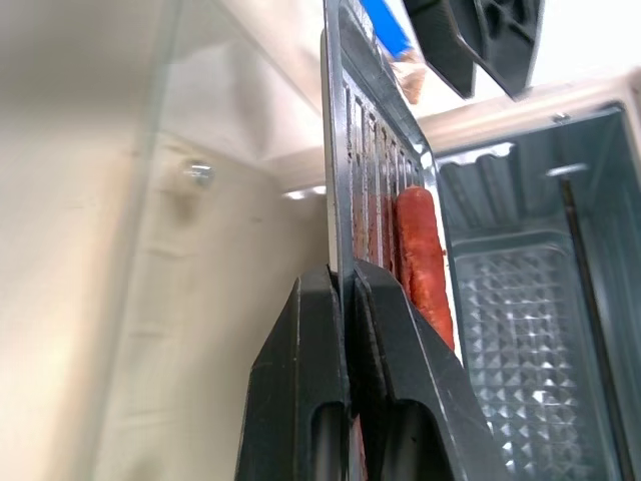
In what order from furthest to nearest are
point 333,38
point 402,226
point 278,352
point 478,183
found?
point 478,183, point 402,226, point 333,38, point 278,352

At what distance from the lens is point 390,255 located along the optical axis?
0.151 meters

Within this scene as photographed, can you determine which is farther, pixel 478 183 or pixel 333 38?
pixel 478 183

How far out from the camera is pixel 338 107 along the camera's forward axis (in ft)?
0.310

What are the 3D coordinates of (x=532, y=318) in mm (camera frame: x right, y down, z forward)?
(174, 62, 315)

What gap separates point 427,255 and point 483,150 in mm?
127

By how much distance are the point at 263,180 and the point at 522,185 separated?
180mm

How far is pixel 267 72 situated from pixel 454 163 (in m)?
0.143

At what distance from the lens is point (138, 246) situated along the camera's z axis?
0.158 m

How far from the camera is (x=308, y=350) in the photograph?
0.065 meters

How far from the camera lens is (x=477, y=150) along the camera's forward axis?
0.771 ft

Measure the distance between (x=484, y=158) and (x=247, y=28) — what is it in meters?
0.179

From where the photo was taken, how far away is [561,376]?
29.1 cm

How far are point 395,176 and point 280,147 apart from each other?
0.115m

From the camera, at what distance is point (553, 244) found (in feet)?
1.052

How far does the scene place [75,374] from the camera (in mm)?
130

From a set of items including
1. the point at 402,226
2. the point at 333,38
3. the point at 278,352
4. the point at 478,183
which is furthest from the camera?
the point at 478,183

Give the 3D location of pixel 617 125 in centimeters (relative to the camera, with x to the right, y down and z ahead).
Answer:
(15.5, -5.9, 20.0)

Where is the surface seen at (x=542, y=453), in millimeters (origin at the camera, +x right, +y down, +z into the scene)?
(166, 157, 287)

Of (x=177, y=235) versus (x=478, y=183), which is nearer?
(x=177, y=235)

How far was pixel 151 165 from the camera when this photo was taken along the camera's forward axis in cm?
17.1

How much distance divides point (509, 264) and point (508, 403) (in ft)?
0.359

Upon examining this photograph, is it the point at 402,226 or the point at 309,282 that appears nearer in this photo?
the point at 309,282
